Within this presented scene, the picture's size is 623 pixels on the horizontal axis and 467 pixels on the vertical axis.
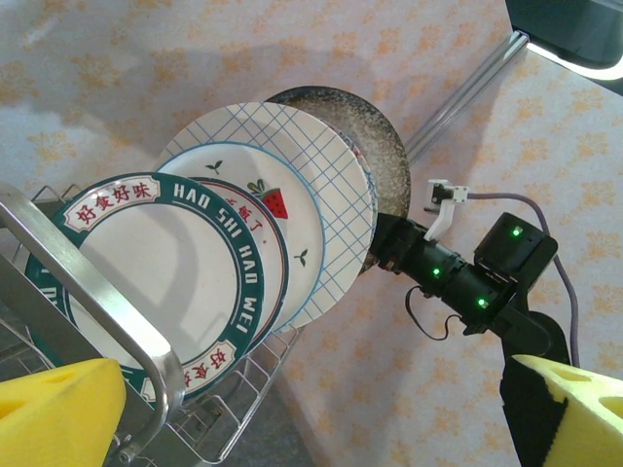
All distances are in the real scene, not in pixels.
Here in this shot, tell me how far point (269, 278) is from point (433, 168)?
0.65m

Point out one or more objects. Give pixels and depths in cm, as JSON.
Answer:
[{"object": "lettered plate", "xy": [165, 291], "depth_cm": 30.4}]

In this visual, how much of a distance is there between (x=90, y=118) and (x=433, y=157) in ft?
2.28

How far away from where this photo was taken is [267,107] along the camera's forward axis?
417 millimetres

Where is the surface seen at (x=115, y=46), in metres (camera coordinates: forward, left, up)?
(0.469, 0.237, 0.233)

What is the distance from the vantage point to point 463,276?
0.43 m

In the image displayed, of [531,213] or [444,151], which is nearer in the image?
[531,213]

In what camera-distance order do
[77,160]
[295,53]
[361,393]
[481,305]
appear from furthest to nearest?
[361,393]
[295,53]
[77,160]
[481,305]

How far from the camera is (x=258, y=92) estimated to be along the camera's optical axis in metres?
0.61

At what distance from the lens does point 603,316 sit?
64.3cm

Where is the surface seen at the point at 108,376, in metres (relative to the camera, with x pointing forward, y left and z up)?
(0.090, 0.047, -0.034)

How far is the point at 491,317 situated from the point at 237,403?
0.58m

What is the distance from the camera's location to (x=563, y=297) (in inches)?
26.86

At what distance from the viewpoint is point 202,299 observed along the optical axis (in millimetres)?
308

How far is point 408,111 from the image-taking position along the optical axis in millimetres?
823

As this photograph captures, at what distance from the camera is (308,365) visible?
96.3cm

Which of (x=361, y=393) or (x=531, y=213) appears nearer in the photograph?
(x=531, y=213)

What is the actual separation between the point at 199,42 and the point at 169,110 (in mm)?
106
